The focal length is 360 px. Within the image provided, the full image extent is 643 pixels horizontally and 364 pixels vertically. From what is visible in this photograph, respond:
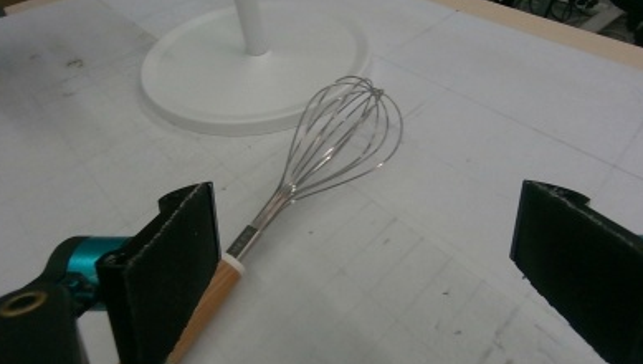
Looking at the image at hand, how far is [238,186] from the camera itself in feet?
0.782

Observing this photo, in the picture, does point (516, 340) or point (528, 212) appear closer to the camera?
point (528, 212)

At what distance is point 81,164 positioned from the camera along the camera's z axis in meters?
0.262

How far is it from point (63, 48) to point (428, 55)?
372 mm

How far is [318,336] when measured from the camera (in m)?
0.172

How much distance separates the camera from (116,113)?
0.982 ft

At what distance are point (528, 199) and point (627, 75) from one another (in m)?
0.300

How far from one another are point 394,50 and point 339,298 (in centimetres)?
24.7

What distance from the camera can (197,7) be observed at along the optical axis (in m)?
0.424

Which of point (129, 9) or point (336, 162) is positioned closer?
point (336, 162)

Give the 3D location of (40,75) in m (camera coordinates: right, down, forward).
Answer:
(-0.267, -0.102, 0.344)

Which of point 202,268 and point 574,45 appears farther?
point 574,45

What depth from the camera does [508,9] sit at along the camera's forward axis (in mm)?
382

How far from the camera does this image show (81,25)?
409 mm

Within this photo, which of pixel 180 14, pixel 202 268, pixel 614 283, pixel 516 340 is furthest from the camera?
pixel 180 14

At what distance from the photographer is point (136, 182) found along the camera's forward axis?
0.246 m

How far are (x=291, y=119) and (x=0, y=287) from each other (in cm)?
20.0

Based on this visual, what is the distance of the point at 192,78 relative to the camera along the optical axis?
30.9 cm

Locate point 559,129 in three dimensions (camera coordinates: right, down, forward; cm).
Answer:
(17.2, -3.8, 25.5)

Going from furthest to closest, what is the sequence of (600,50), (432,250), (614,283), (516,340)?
(600,50) → (432,250) → (516,340) → (614,283)

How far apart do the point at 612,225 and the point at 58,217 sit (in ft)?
0.909

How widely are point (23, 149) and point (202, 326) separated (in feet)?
0.723

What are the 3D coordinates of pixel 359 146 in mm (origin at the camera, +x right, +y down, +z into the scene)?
(27, -25, 256)
